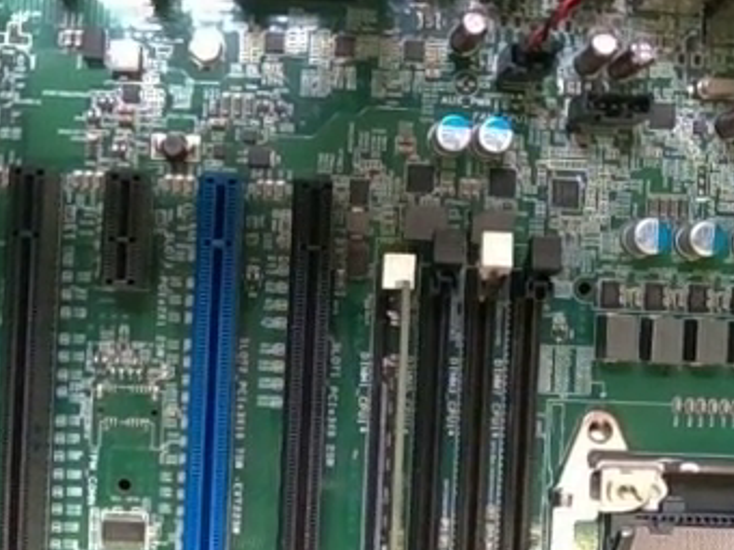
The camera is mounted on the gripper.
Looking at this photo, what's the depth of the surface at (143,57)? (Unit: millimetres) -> 192 millimetres.
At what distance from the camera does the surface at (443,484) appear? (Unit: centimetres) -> 19.3 centimetres.
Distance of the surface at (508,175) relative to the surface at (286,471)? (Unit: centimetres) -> 8.3 centimetres.
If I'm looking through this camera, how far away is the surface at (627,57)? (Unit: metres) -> 0.189 metres.
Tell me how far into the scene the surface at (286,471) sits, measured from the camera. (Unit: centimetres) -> 18.5 centimetres.
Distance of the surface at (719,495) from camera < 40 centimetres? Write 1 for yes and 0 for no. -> 1
